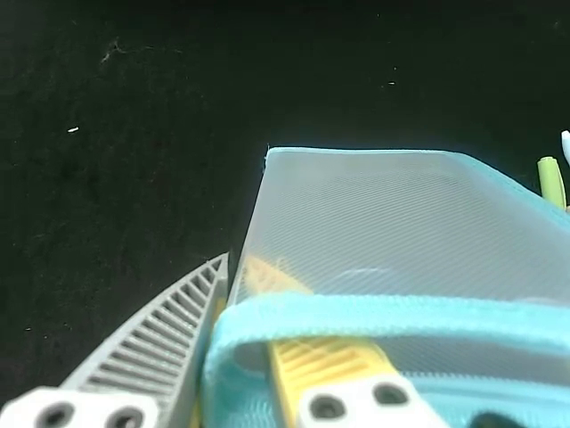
Give me the range from the camera to the surface at (x=207, y=224). (in mm) Digits only.
Answer:
263
Let me check the distance from the surface at (x=12, y=25) to the surface at (x=207, y=224). (in mm) Digits only.
Answer:
200
Camera distance of the surface at (x=150, y=59) in mm? Digits only.
Answer:
281
the depth at the surface at (x=12, y=25) in mm? Digits only.
Answer:
286
What is the distance between the surface at (x=537, y=68) and the surface at (x=200, y=150), measured point to point in mm? Digits only.
Answer:
237
What is the distance between the surface at (x=150, y=59) and the surface at (x=44, y=84), measured point to point in mm? Digits only.
Answer:
74
Let me know the depth of the surface at (x=44, y=84). (in mm) Digits only.
Answer:
279
How far from the camera would you say the surface at (x=537, y=68) is in mm? Digits only.
Answer:
278
